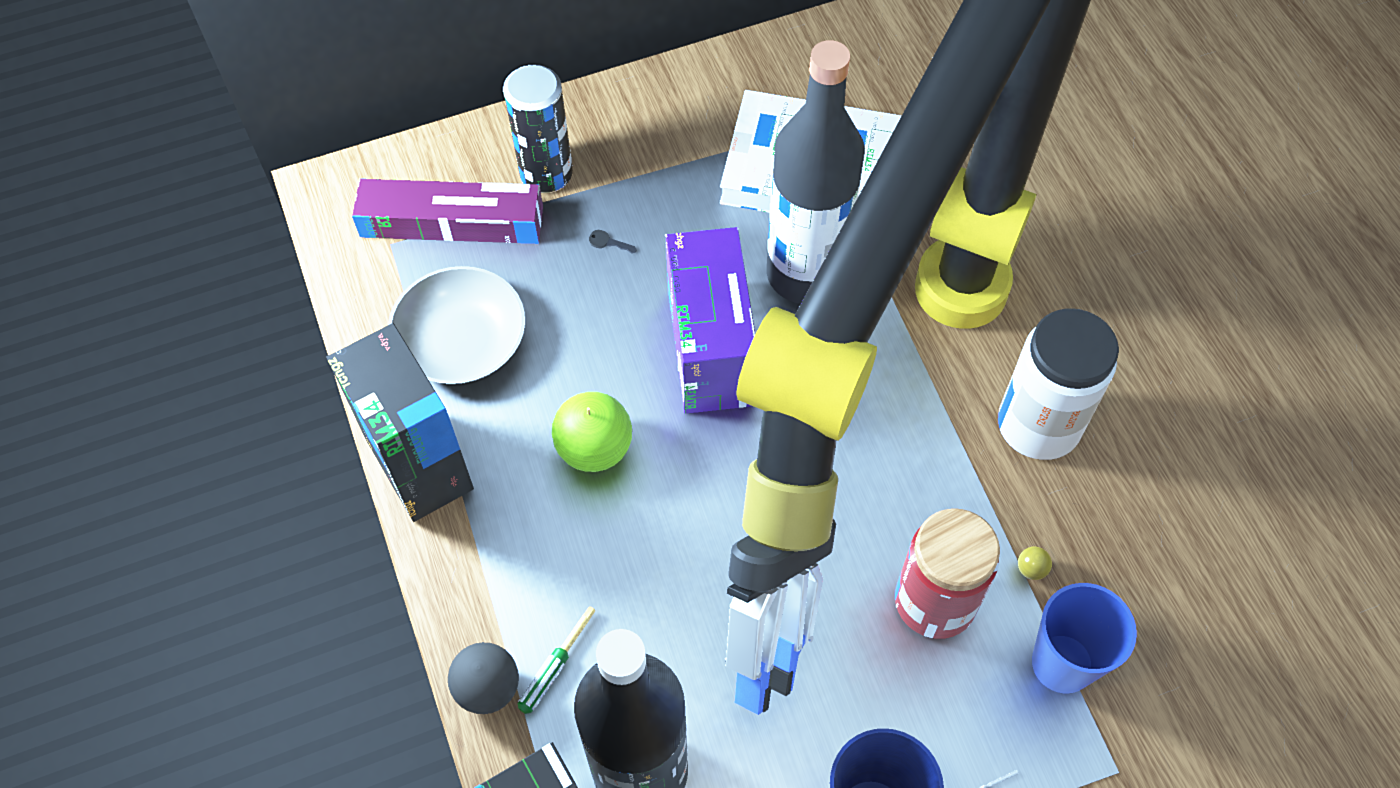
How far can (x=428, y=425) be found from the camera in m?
1.11

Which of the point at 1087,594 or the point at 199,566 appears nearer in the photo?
the point at 1087,594

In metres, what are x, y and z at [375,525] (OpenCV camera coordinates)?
(-0.460, 0.186, 2.003)

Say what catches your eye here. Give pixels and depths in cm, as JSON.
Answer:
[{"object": "key", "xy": [607, 241], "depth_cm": 136.5}, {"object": "box", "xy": [448, 211], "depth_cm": 134.2}]

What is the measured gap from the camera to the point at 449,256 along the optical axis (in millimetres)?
1362

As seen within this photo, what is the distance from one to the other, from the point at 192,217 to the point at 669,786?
154.8cm

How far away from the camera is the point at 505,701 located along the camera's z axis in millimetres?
1122

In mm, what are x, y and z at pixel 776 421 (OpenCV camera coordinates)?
(50, 18, 923)

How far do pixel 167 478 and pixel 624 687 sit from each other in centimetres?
136.8

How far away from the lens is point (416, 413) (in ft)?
3.63

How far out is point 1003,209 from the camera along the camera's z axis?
1196 millimetres

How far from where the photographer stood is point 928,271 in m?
1.31

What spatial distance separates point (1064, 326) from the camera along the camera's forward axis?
1155 millimetres

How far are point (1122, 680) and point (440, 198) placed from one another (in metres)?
0.75

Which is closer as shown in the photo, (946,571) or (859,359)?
(859,359)

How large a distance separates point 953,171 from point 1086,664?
468mm

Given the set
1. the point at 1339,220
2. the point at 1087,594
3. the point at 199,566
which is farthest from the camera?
the point at 199,566

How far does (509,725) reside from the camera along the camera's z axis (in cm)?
114.7
